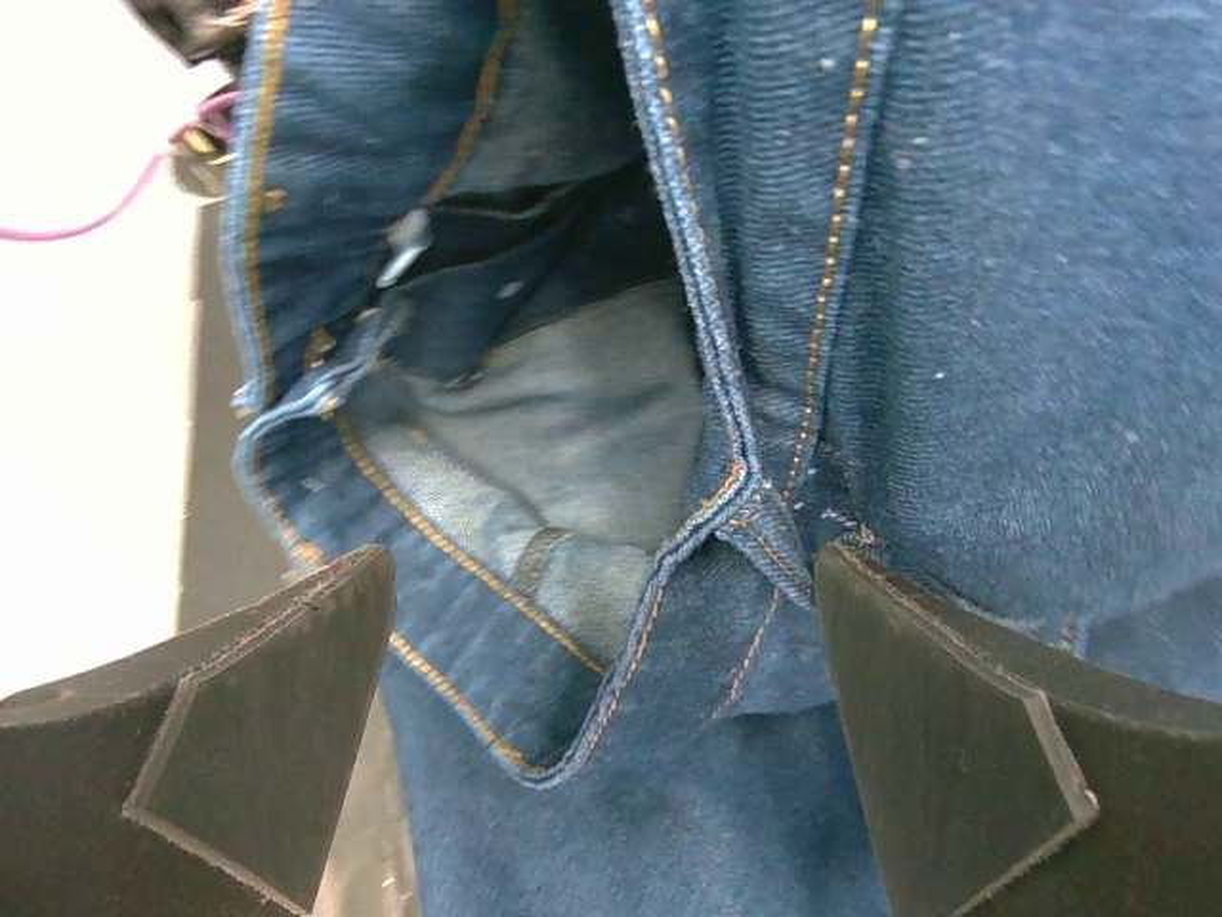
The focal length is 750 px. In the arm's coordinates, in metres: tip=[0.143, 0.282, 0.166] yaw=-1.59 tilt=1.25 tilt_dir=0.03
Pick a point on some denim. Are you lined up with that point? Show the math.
Denim: at (930, 218)
Spot straight below the gripper: (677, 660)
Offset right in the image ≈ 0.053 m
Offset up in the image ≈ 0.027 m
Image right, in the arm's axes = (cos(yaw), sin(yaw)) = (cos(-1.59), sin(-1.59)) = (-0.019, -1.000)
Image up, in the arm's axes = (-sin(yaw), cos(yaw)) = (1.000, -0.019)
Move = offset right × image right + offset up × image up = 0.053 × (-0.019, -1.000) + 0.027 × (1.000, -0.019) = (0.026, -0.054) m
Target = tip + move = (0.143, 0.282) + (0.026, -0.054) = (0.169, 0.228) m
Distance to move = √(0.026² + (-0.054)²) = 0.060 m
Lined up (within 0.02 m)? 0.060 ≥ 0.02, so no
